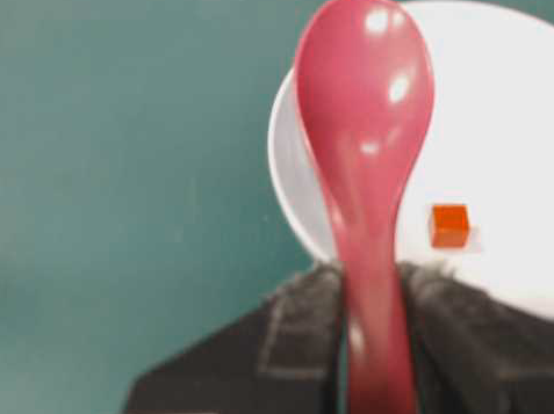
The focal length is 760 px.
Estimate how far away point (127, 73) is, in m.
0.391
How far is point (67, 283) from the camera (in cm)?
32.8
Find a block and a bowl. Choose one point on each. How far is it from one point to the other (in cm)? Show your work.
Block: at (448, 226), depth ≈ 32.3 cm
Bowl: at (547, 137), depth ≈ 34.1 cm
Gap in the image plane ≈ 6.3 cm
Depth gap = 34.1 - 32.3 = 1.8 cm
Straight-line distance = √(gap in the image plane² + depth gap²) = √(6.3² + 1.8²) = 6.6 cm
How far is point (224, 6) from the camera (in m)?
0.420
